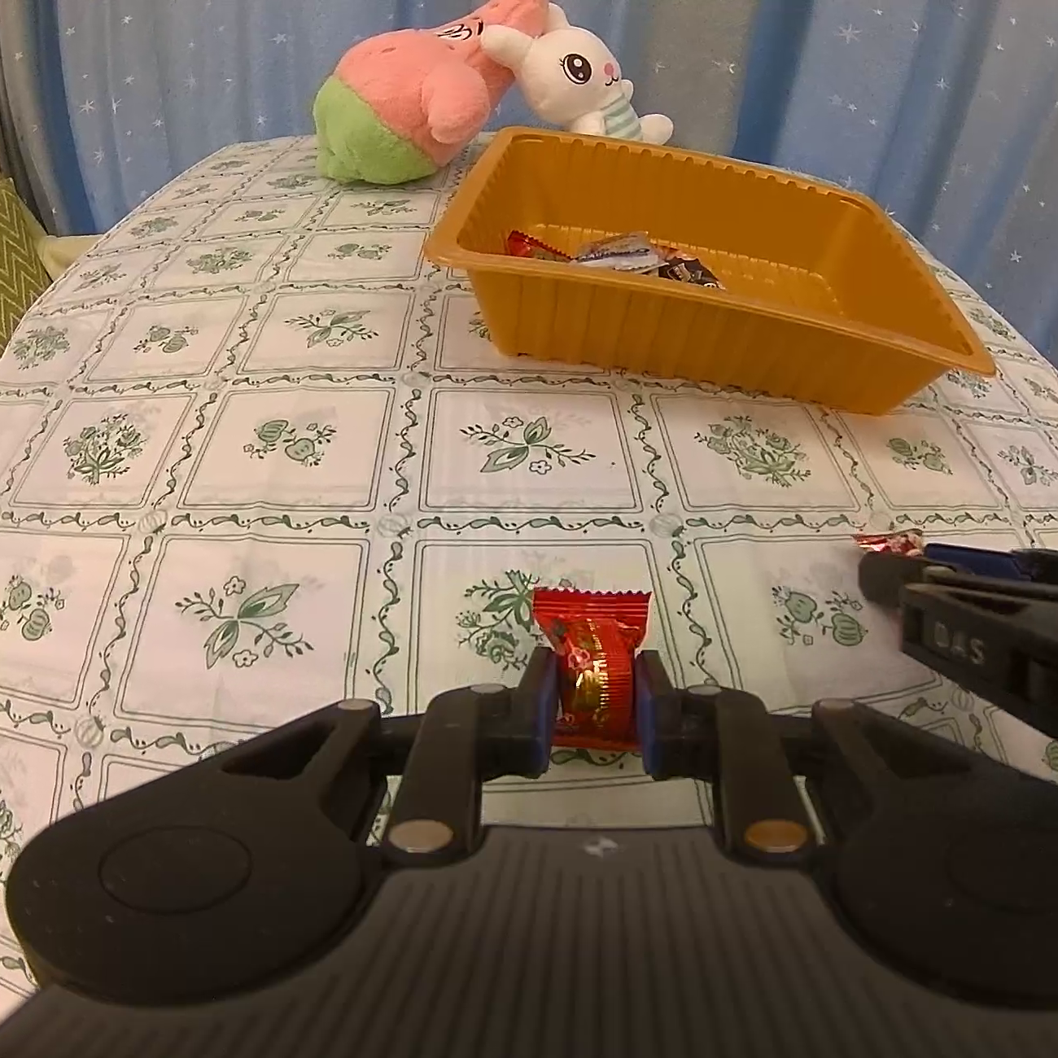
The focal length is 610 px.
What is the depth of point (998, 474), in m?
0.291
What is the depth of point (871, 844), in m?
0.055
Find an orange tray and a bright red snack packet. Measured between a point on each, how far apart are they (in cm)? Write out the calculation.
Orange tray: at (780, 321), depth ≈ 24.1 cm
Bright red snack packet: at (596, 633), depth ≈ 15.3 cm
Offset across the image ≈ 13.7 cm
Depth offset = 24.1 - 15.3 = 8.8 cm
Distance = sqrt(offset across the image^2 + depth offset^2) = sqrt(13.7^2 + 8.8^2) = 16.3 cm
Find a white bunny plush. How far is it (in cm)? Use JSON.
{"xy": [568, 75], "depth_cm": 39.4}
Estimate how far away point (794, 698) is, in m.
0.185
